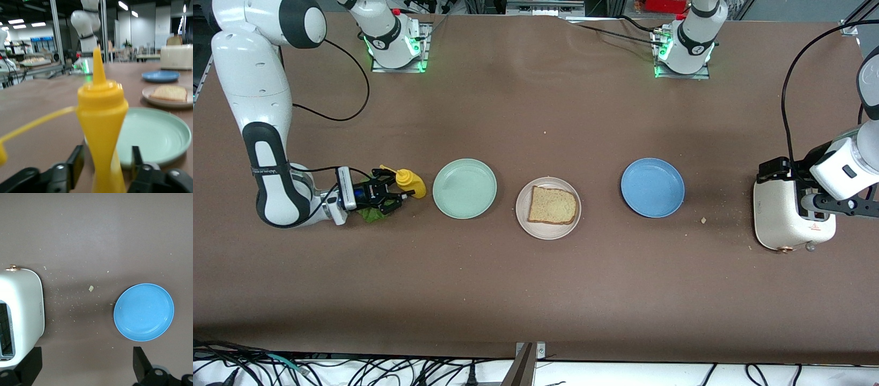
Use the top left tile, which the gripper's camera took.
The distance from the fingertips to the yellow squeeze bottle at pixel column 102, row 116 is 7.0 cm.
